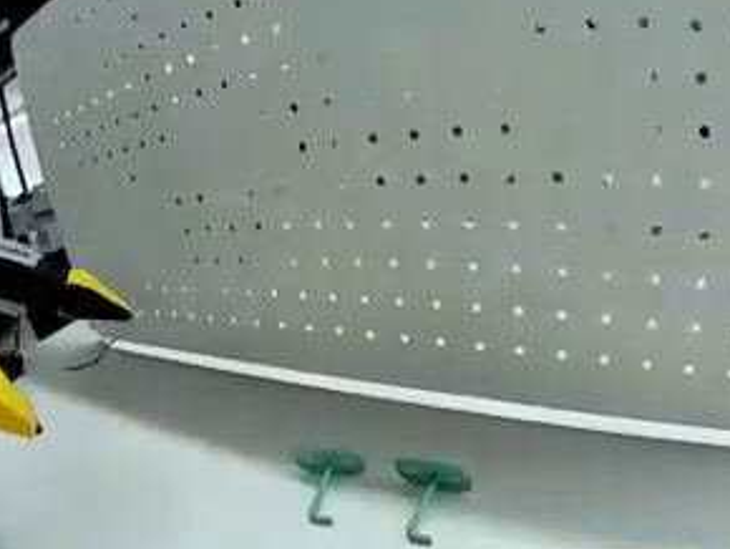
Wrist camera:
point 482,260 vs point 582,129 depth delta = 0.055 m
point 96,167 vs point 376,164 depth delta = 0.129 m
point 114,167 vs point 356,26 depth delta = 0.146 m
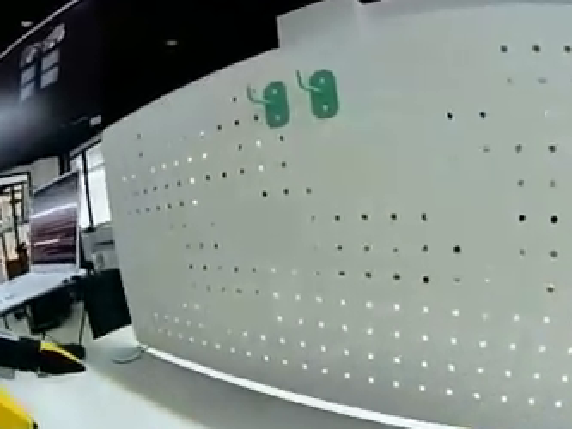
point 299,249 vs point 545,60 depth delta = 0.143 m
point 304,285 vs point 490,398 depth delta = 0.098 m
point 150,211 vs point 531,275 depth delta = 0.248 m
